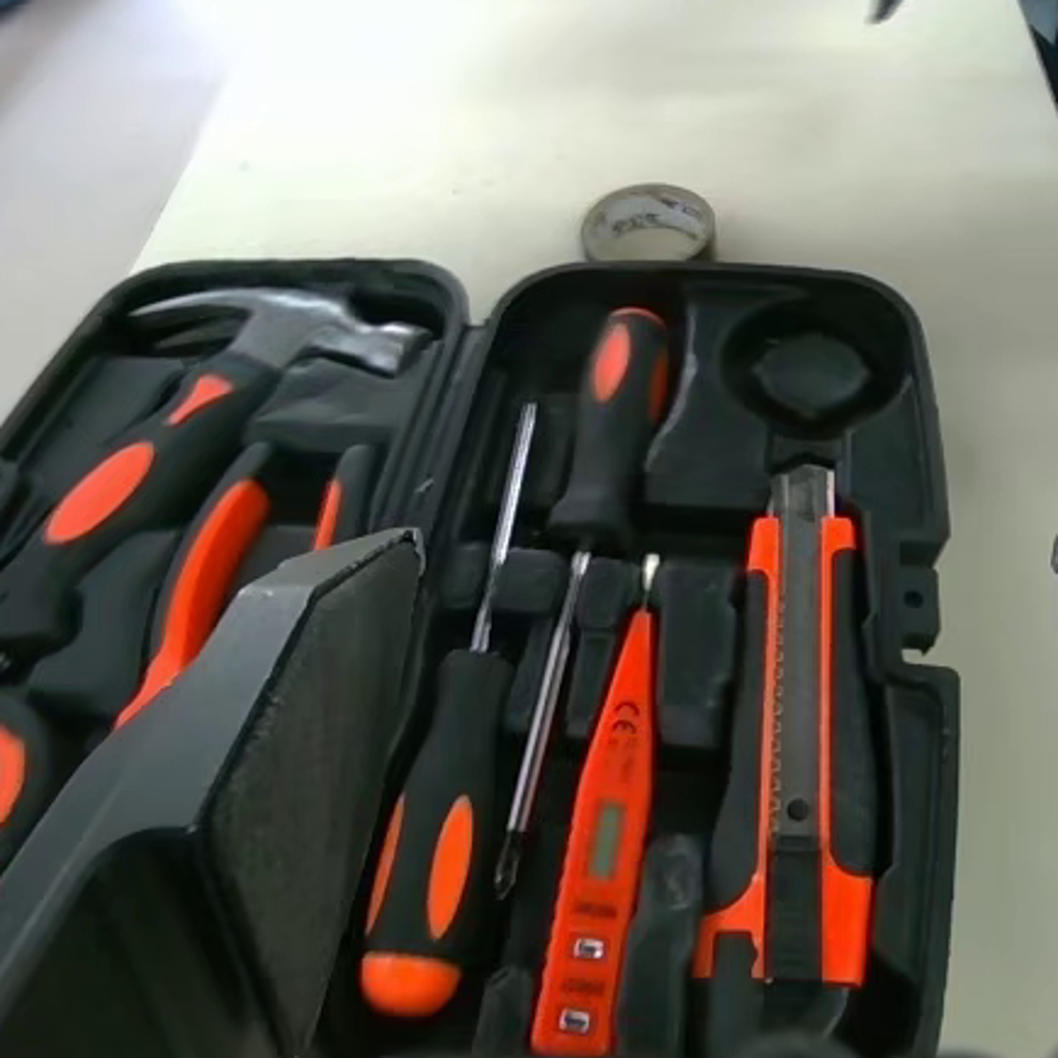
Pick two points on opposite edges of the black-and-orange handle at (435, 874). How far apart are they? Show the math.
Real size ≈ 8.4 cm
Edges: (418, 1014), (463, 649)
Size in the image = √((463 - 418)² + (1014 - 649)²) = 368 px
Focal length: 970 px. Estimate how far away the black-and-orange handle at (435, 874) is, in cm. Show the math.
Depth = focal length × real size / size in the image = 970 × 8.4 / 368 = 22.1 cm
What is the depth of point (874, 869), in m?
0.21
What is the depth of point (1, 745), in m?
0.24
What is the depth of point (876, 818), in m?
0.22
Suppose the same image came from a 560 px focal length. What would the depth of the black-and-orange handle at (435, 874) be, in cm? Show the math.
Depth = focal length × real size / size in the image = 560 × 8.4 / 368 = 12.8 cm
